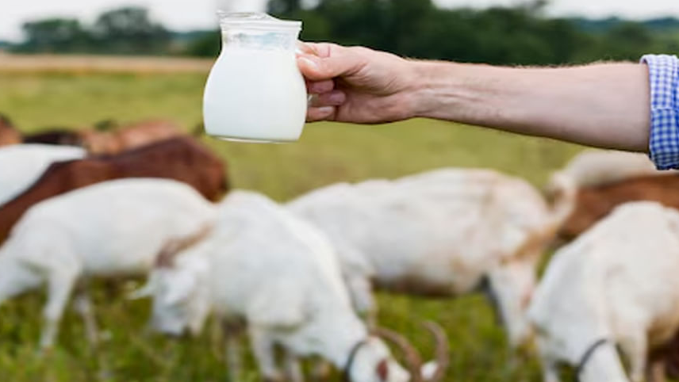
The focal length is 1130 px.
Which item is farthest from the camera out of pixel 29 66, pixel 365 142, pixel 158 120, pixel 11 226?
pixel 29 66

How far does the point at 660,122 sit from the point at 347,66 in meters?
0.77

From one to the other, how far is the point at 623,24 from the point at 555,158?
8.44m

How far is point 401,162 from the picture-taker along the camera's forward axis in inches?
820

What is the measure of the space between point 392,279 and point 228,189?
2781 mm

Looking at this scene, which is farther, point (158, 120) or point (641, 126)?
point (158, 120)

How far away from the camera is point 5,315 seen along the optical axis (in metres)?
7.41

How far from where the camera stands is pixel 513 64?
3.12m

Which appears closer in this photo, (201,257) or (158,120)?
(201,257)

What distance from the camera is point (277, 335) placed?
610 centimetres

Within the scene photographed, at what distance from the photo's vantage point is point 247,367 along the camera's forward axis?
21.6ft

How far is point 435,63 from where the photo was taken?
287 cm

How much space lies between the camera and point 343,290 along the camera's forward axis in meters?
6.20

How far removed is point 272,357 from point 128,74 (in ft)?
100

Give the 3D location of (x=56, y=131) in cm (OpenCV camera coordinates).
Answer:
(-304, -64, 1208)

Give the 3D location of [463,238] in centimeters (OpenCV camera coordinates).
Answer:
(83, 32, 758)

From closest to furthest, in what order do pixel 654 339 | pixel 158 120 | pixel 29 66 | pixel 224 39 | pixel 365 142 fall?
pixel 224 39 → pixel 654 339 → pixel 158 120 → pixel 365 142 → pixel 29 66

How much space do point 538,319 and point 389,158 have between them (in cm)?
1529

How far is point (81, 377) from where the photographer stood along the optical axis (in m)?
6.00

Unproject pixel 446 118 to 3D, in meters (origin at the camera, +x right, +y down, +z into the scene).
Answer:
(0.28, -0.19, 2.96)

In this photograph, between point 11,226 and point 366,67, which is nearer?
point 366,67

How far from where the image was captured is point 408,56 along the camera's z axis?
319 centimetres

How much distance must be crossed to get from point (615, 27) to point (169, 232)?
72.0ft
